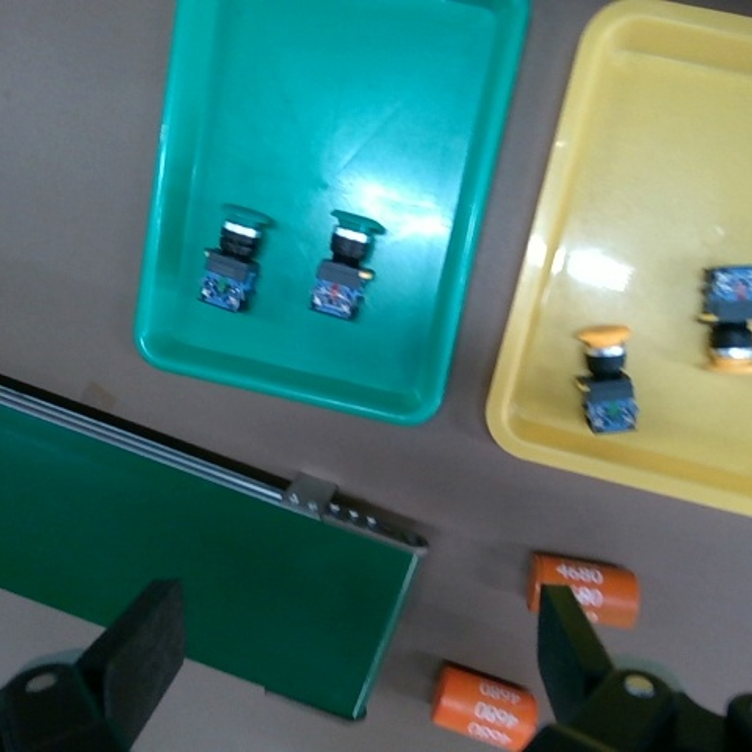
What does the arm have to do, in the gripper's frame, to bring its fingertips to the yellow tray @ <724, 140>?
24.6 cm right, 20.0 cm up and 29.8 cm forward.
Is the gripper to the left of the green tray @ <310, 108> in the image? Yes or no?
No.
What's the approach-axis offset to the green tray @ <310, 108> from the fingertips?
33.0 cm.
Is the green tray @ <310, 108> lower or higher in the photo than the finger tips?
Higher.
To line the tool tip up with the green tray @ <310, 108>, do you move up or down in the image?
Up.
